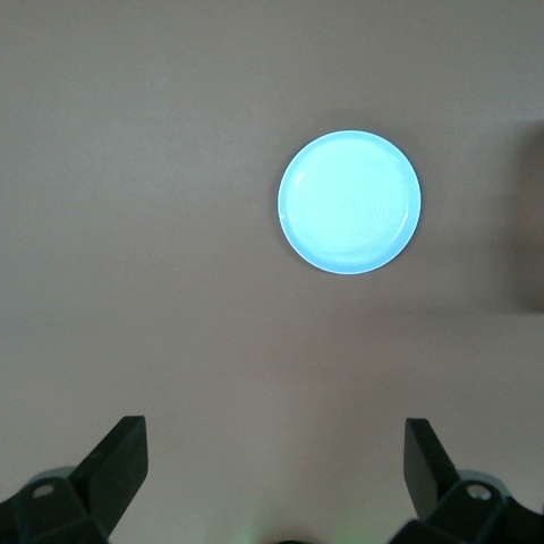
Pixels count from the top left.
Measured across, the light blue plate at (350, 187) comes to 0.186 m.
